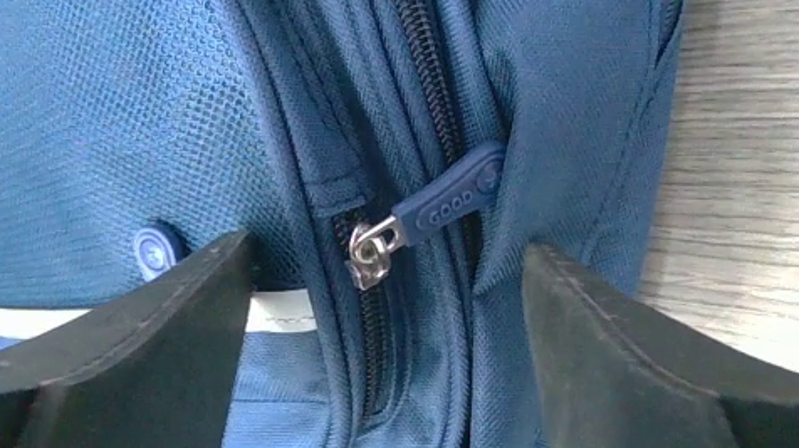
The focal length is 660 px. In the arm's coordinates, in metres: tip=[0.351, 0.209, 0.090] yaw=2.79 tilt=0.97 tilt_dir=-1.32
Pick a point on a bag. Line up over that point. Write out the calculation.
Bag: pixel (356, 20)
Spot straight below the gripper: (386, 249)
Gap right in the picture ≈ 0.006 m (as if seen from straight overhead; perspective puts the point's pixel left of the landing spot)
Gap up in the picture ≈ 0.050 m
Picture right, in the arm's axes = (cos(yaw), sin(yaw)) = (cos(2.79), sin(2.79)) = (-0.939, 0.344)
Picture up, in the arm's axes = (-sin(yaw), cos(yaw)) = (-0.344, -0.939)
Move = gap right × picture right + gap up × picture up = 0.006 × (-0.939, 0.344) + 0.050 × (-0.344, -0.939) = (-0.023, -0.045) m
New position = tip + move = (0.351, 0.209) + (-0.023, -0.045) = (0.328, 0.164) m
Distance to move = √((-0.023)² + (-0.045)²) = 0.051 m
Lined up to begin with (within 0.02 m)? 0.051 ≥ 0.02, so no
